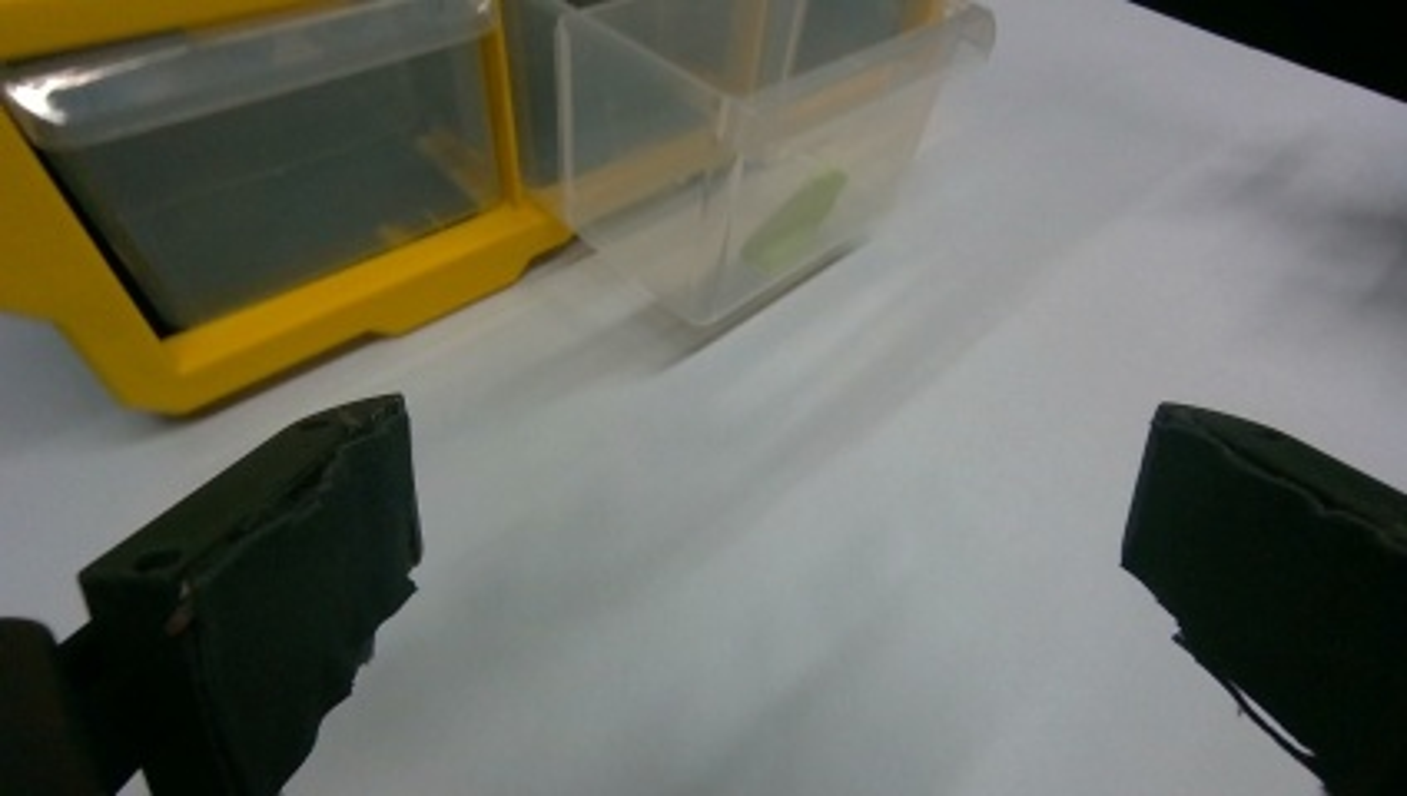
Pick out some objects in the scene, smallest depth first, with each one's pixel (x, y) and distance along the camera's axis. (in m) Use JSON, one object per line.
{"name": "yellow drawer organizer", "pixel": [210, 200], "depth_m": 0.192}
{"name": "green object", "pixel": [791, 230], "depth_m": 0.239}

